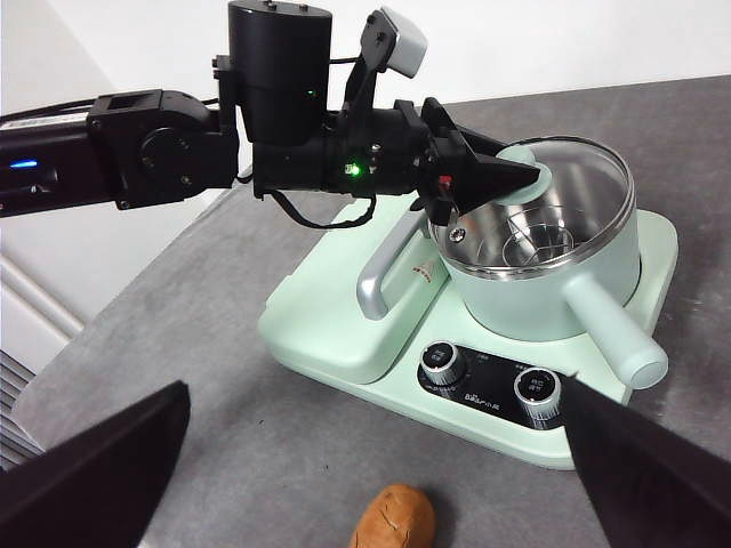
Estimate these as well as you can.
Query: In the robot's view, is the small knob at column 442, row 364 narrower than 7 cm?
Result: Yes.
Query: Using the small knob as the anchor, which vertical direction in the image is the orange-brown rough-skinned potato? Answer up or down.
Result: Down.
